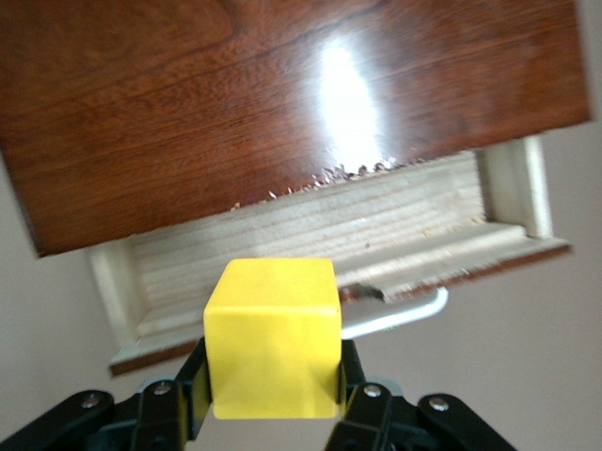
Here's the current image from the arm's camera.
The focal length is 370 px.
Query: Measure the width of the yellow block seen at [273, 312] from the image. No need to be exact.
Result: 2 in.
